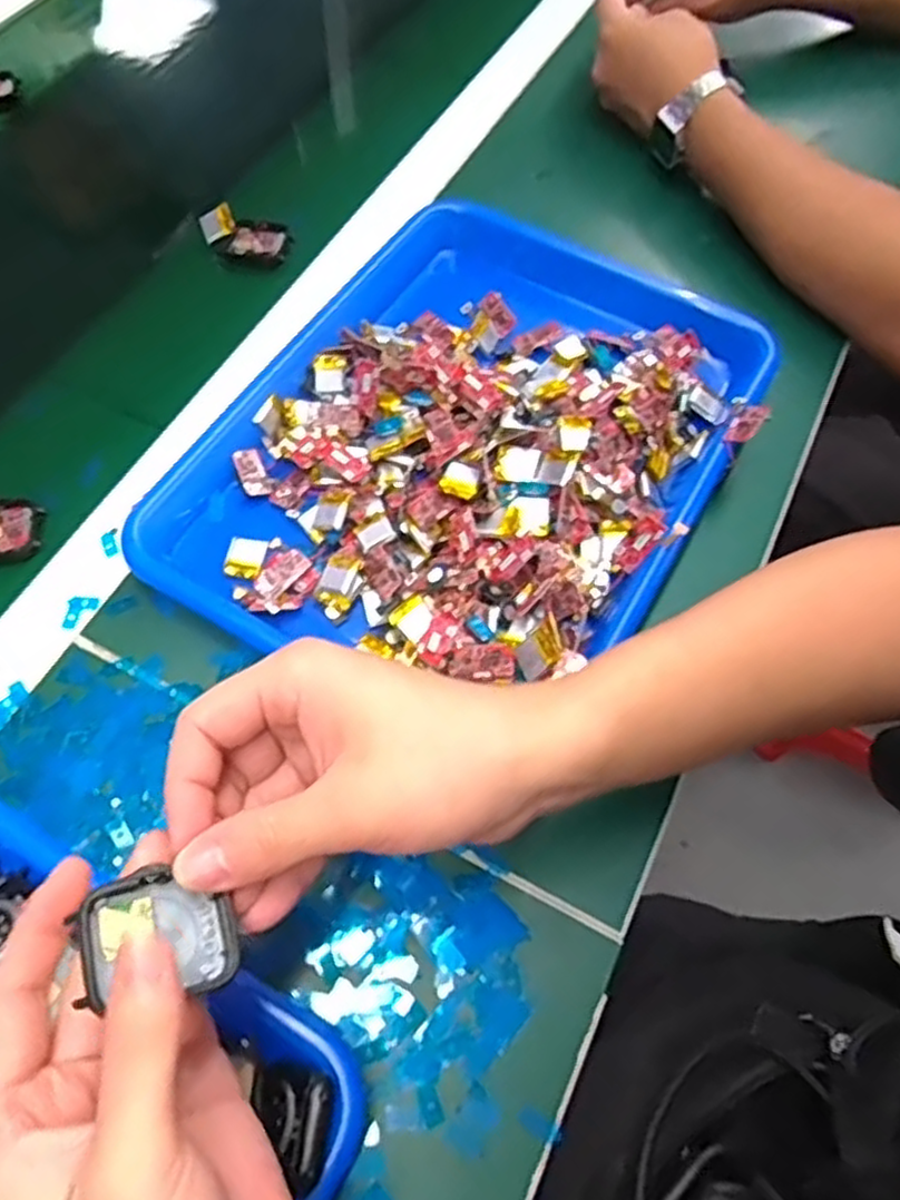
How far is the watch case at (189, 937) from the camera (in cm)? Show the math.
Endpoints: (73, 947), (235, 915)
Physical size: about 5.0 cm
Size in pixels = sqrt((235 - 73)^2 + (947 - 915)^2) = 165 px
Focal length: about 780 px
Depth = focal length * physical size / size in pixels = 780 * 5.0 / 165 = 23.6 cm
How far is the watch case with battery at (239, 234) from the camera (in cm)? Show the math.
Endpoints: (197, 219), (287, 253)
Physical size: about 6.6 cm
Size in pixels = sqrt((287 - 197)^2 + (253 - 219)^2) = 96 px
Depth = focal length * physical size / size in pixels = 780 * 6.6 / 96 = 53.6 cm
